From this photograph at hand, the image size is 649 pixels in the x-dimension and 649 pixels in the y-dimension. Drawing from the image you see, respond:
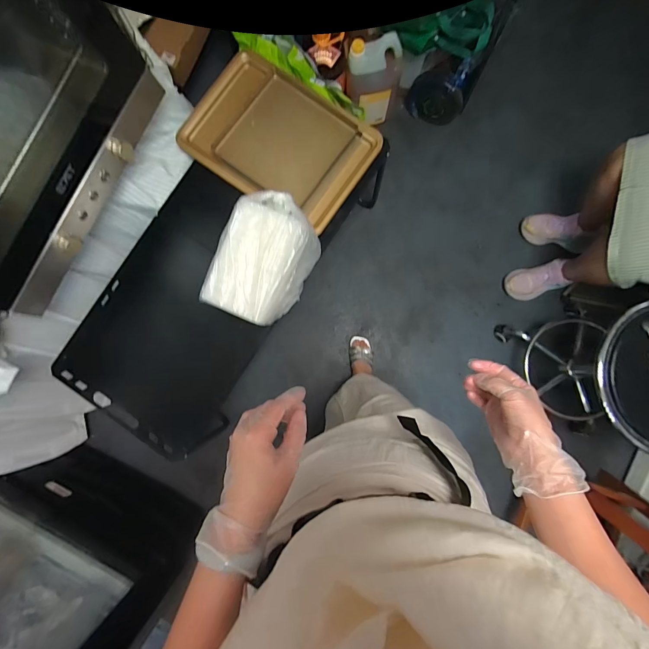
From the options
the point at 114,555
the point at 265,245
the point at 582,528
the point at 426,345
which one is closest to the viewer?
the point at 582,528

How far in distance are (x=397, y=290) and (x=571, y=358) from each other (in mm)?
676

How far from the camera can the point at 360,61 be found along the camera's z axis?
1171mm

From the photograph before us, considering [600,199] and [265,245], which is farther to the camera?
[600,199]

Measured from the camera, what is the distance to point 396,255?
139.0 cm

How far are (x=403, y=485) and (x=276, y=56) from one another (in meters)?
1.275

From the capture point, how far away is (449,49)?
3.832 feet

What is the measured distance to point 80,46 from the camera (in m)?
0.642

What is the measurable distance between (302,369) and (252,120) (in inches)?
33.45

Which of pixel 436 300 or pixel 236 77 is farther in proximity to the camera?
pixel 436 300

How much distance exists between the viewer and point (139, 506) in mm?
1137

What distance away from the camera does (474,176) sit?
1.466 metres

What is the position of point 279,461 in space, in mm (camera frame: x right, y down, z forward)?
(-42, 130, 323)

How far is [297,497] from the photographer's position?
1.241 feet

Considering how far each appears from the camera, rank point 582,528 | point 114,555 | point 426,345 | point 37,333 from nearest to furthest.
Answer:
point 582,528
point 37,333
point 114,555
point 426,345

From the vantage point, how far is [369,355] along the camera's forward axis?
1340 millimetres

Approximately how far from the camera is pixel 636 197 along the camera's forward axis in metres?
0.889

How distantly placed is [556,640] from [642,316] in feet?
3.155

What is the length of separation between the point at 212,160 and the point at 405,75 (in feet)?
3.016

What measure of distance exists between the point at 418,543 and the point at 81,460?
54.36 inches

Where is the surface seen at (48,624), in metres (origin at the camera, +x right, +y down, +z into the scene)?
(-0.654, 0.712, 0.808)

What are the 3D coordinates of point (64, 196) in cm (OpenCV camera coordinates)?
(-53.7, -26.5, 70.4)

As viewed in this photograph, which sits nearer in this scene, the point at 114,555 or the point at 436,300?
the point at 114,555
